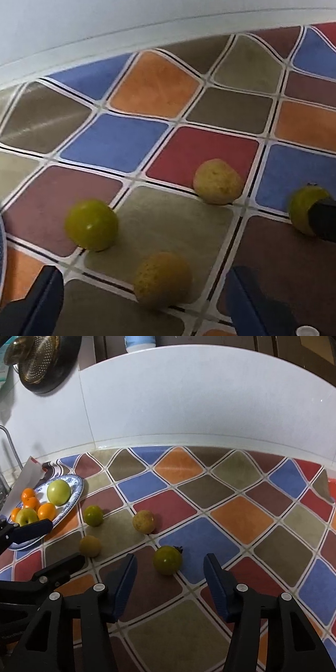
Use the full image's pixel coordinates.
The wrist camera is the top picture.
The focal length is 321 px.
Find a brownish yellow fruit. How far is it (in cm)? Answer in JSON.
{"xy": [163, 280], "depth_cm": 13.9}
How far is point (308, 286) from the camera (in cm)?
14.3
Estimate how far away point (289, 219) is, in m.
0.177
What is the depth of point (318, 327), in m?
0.127
